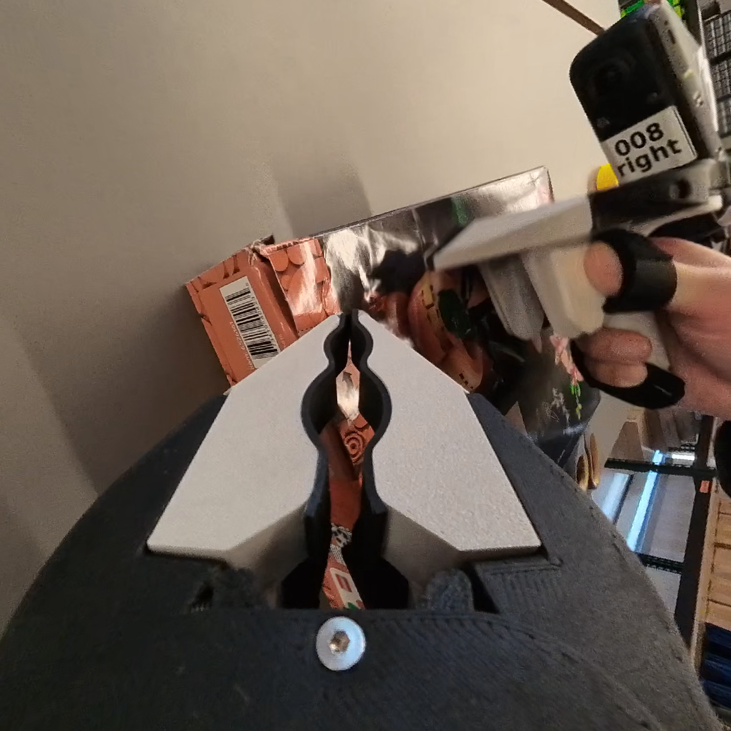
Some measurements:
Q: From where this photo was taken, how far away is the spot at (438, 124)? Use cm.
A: I'd say 32.1 centimeters.
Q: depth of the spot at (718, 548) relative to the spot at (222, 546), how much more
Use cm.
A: About 170.8 centimeters further away.
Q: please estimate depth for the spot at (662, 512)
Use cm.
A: 273.9 centimeters from the camera.
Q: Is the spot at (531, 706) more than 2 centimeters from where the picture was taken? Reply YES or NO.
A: YES
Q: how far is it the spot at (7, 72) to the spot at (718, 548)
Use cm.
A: Around 242.0 centimeters.
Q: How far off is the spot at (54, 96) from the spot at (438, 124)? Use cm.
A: Estimated: 26.3 centimeters.
